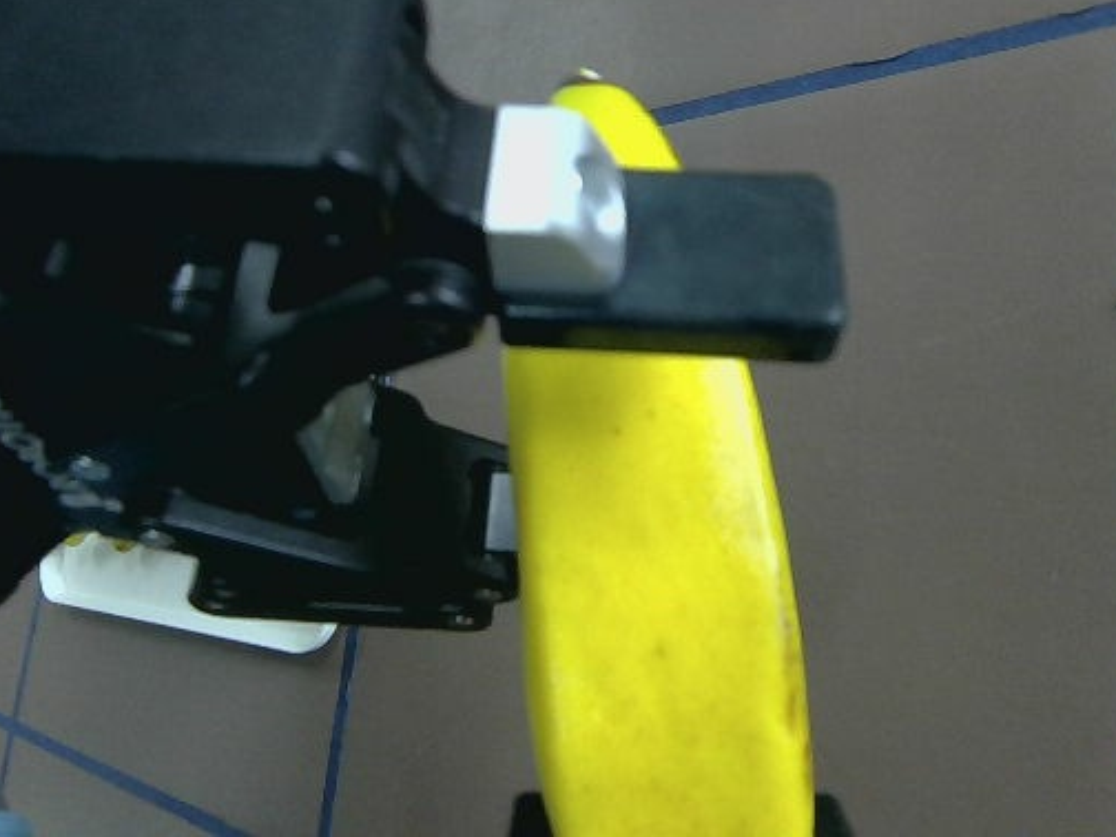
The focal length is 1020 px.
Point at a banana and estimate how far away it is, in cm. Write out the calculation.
Pixel: (665, 676)
Opposite edges: (523, 602), (790, 584)
Apparent span = √((790 - 523)² + (602 - 584)²) = 268 px
Actual span ≈ 3.5 cm
Distance = focal length · actual span / apparent span = 1020 · 3.5 / 268 = 13.3 cm
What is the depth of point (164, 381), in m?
0.126
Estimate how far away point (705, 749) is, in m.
0.125
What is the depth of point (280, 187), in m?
0.093
